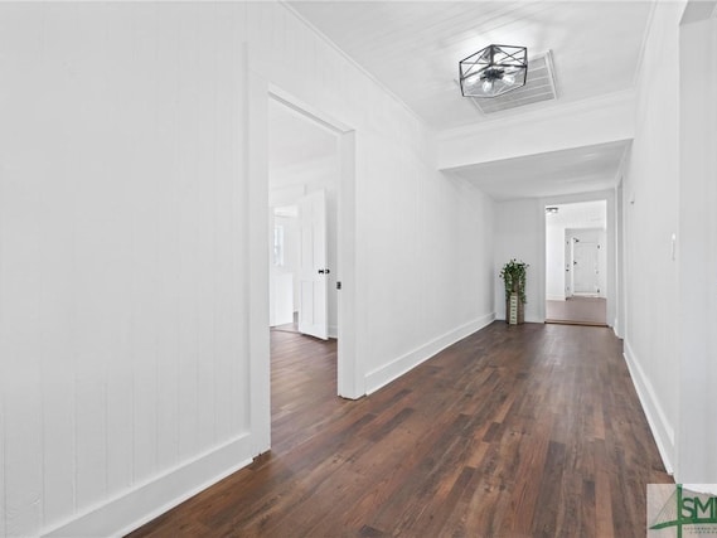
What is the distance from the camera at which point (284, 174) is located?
6213 millimetres

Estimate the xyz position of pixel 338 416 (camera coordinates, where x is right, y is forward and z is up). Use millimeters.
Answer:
(-141, 2668, -1067)

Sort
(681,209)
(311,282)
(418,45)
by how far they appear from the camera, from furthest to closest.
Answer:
(311,282), (418,45), (681,209)

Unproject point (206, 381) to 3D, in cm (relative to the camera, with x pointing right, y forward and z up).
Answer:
(-76, 187, -56)

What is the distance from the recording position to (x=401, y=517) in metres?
1.59

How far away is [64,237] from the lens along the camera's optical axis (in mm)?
1399

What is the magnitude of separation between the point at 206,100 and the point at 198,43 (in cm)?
26

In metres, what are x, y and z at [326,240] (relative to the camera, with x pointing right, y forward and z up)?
(-0.44, 5.27, 0.41)

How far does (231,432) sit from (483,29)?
301 cm

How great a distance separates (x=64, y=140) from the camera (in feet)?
4.59

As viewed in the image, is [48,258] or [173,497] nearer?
[48,258]

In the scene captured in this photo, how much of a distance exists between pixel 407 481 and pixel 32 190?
2.00 meters

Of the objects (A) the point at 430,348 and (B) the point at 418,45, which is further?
(A) the point at 430,348

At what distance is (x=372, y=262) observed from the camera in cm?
322

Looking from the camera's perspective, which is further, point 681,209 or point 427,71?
point 427,71

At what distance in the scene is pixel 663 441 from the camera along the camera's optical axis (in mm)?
1997

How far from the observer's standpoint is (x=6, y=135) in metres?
1.27

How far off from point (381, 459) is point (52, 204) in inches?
75.8

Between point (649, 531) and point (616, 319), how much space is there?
14.7 ft

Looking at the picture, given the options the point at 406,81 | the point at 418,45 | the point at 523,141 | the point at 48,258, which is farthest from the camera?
the point at 523,141

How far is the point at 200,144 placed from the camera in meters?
1.85

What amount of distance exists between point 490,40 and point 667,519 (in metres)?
2.96

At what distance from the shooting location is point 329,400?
2.98 metres
